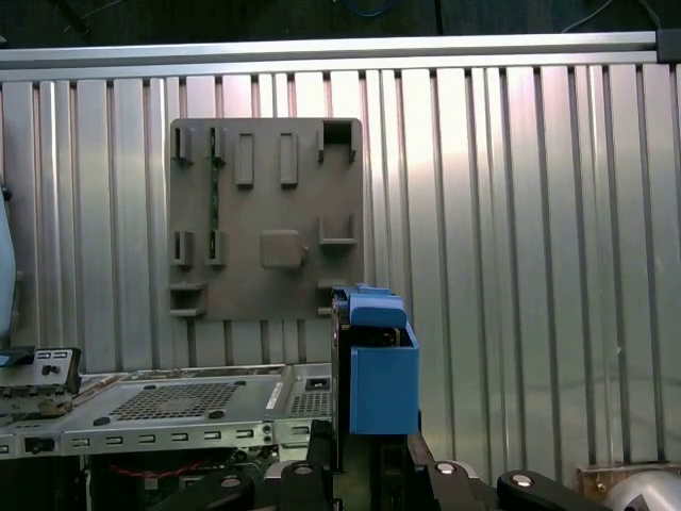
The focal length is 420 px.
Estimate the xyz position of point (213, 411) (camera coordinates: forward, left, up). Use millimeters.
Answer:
(308, 94, -111)

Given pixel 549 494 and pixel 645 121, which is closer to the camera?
pixel 549 494

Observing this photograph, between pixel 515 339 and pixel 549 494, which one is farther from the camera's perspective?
pixel 515 339

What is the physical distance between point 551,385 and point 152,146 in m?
0.509

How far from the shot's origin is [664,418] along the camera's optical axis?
46.6 cm

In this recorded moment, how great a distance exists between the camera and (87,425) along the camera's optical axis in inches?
11.43

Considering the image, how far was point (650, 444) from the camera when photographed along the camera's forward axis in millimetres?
465

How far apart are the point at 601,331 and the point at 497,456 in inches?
7.11

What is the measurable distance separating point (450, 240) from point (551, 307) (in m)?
0.135

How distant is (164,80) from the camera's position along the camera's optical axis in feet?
1.497

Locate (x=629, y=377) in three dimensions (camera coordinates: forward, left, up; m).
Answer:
(0.465, -0.323, -0.131)

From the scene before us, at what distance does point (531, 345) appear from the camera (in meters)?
0.462

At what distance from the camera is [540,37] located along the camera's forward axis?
471 millimetres

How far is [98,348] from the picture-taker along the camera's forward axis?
0.446 m

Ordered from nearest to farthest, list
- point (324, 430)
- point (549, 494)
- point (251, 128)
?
point (549, 494), point (324, 430), point (251, 128)

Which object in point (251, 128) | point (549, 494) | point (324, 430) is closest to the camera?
point (549, 494)

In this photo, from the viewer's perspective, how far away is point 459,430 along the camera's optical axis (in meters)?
0.458

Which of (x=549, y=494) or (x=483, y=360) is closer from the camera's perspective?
(x=549, y=494)

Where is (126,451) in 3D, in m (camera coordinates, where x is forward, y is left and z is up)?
(0.281, 0.145, -0.129)

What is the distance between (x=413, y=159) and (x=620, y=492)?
1.375 feet

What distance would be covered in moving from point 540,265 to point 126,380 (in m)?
0.446

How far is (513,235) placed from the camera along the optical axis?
1.525 feet

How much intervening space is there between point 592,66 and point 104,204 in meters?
0.563
